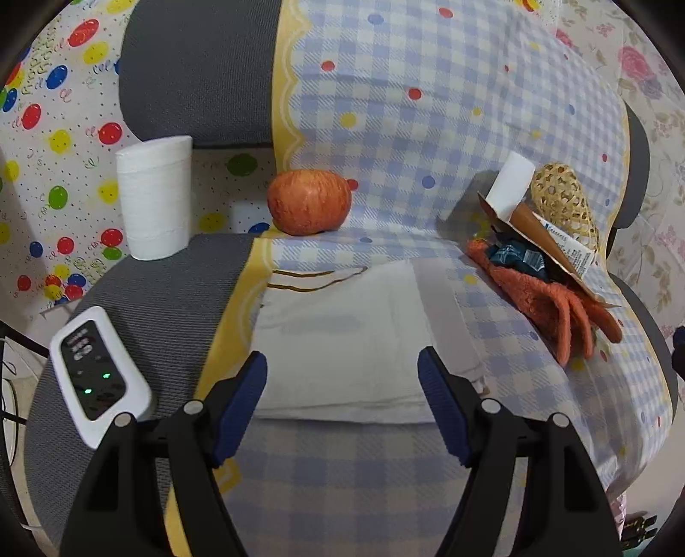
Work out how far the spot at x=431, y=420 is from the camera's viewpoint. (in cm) 12.7 centimeters
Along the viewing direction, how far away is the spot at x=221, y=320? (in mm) 167 millimeters
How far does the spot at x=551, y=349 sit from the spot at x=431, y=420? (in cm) 12.0 centimeters
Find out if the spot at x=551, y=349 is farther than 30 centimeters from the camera Nope
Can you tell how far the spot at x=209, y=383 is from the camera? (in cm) 13.3 centimeters
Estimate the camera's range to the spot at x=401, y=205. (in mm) 284 millimeters
